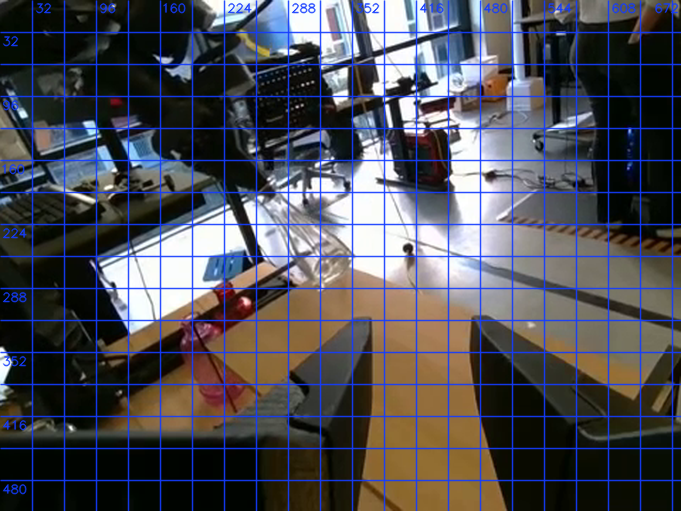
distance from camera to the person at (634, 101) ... 1.82 meters
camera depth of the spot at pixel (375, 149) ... 4.31 meters
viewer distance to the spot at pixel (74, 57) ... 0.45 meters
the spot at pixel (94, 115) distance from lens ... 1.18 meters
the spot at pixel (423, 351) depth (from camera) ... 0.42 meters
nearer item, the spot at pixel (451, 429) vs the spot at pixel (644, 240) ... the spot at pixel (451, 429)
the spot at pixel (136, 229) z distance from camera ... 1.08 meters
